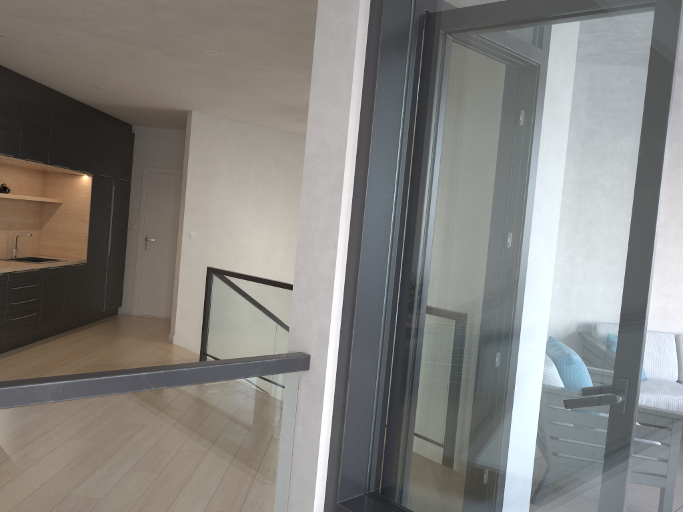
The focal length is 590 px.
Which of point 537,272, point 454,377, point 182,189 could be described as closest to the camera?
point 537,272

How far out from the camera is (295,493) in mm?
1927

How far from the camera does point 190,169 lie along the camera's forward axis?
6.82 m

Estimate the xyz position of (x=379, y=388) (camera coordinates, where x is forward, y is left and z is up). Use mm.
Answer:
(1899, -123, -425)

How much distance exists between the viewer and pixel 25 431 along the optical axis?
1.35 meters

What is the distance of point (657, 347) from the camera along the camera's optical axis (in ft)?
4.28

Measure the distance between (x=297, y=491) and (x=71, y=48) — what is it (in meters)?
4.01

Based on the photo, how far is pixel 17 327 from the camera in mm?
5892

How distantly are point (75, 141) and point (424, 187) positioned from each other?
6.00 m

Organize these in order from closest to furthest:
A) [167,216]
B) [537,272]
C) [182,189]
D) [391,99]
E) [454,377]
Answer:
[537,272]
[454,377]
[391,99]
[182,189]
[167,216]

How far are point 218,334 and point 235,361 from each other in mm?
4281

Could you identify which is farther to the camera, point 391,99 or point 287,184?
point 287,184

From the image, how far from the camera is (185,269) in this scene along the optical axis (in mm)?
6894

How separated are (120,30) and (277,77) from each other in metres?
1.30

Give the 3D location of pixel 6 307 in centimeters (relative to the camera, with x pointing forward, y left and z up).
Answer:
(568, 322, -50)

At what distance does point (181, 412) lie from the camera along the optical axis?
1620mm

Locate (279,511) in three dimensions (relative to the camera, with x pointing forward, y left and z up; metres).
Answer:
(1.90, 0.20, -0.82)

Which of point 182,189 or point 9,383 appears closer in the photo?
point 9,383

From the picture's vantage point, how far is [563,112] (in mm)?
1483

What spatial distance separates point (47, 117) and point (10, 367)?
8.35 ft

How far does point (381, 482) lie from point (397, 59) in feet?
4.37

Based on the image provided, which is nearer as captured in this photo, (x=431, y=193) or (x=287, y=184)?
(x=431, y=193)

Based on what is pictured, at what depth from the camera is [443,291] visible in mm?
1730
